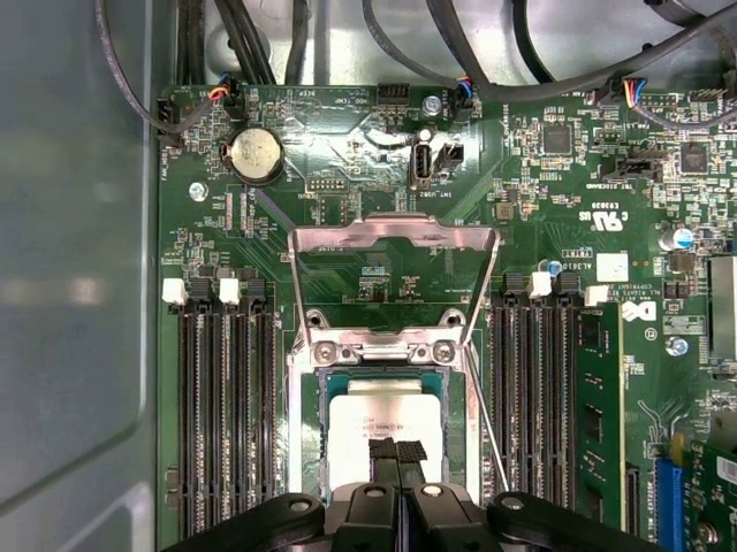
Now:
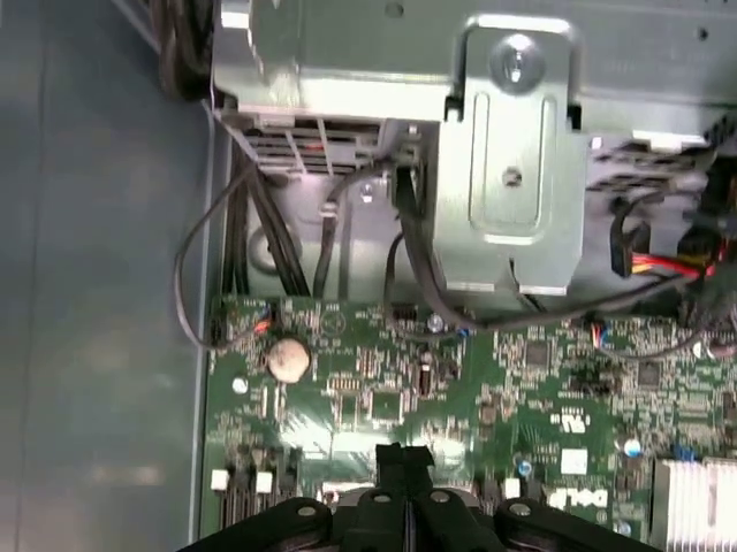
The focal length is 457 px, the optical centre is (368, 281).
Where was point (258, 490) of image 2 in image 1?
[224, 304]
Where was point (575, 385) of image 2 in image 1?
[606, 175]
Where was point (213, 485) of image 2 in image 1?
[166, 299]
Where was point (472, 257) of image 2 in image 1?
out of view
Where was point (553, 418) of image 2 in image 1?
[582, 215]
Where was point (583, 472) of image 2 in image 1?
[624, 279]
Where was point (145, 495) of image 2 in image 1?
[61, 254]
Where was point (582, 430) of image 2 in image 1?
[618, 228]
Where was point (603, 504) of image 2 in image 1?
[652, 317]
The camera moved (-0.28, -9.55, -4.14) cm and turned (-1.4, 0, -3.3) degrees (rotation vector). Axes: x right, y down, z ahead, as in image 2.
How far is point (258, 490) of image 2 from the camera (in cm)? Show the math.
In image 1: (224, 304)
Lens distortion: small
Without the rotation = (224, 304) rotated by (1.4, 0, 3.3) degrees = (223, 285)
Parallax in y = 285 - 490 = -205 px
Pixels from centre = 285 - 281 = 4 px
Depth = (focal length × move down - pixels from centre × move ahead) / parallax = (457 × (-9.55) - 4 × (-4.14)) / (-205) = (-4364.35 - (-16.56)) / (-205) = -4347.79 / (-205) = 21.2 cm
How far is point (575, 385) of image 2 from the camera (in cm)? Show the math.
In image 1: (606, 175)
Lens distortion: small
Without the rotation = (606, 175) rotated by (1.4, 0, 3.3) degrees = (613, 177)
Parallax in y = 177 - 385 = -208 px
Pixels from centre = 177 - 281 = -104 px
Depth = (focal length × move down - pixels from centre × move ahead) / parallax = (457 × (-9.55) - (-104) × (-4.14)) / (-208) = (-4364.35 - 430.56) / (-208) = -4794.91 / (-208) = 23.1 cm
